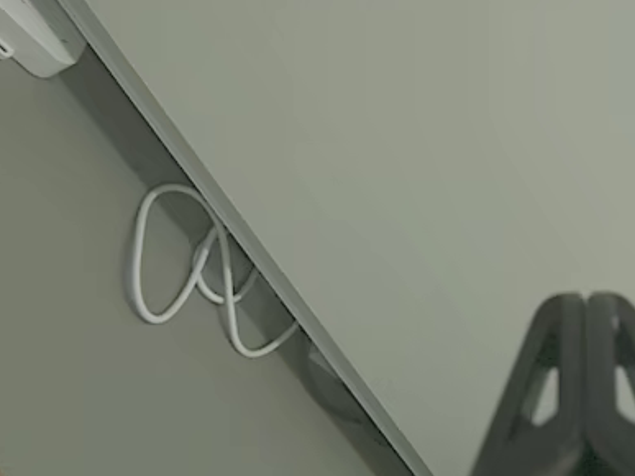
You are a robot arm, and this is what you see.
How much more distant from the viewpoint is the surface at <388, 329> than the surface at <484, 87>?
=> Just about 17.0cm.
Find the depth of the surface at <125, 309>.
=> Its depth is about 79.1cm.
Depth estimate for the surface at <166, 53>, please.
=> It's 75.2cm away.
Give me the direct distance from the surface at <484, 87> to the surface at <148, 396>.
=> Straight line: 39.3cm.
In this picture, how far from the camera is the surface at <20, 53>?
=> 78.7cm from the camera.
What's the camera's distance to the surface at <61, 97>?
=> Its depth is about 81.8cm.
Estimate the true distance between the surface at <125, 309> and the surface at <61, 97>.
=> Somewhere around 19.4cm.
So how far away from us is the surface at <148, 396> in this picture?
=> Somewhere near 77.6cm.
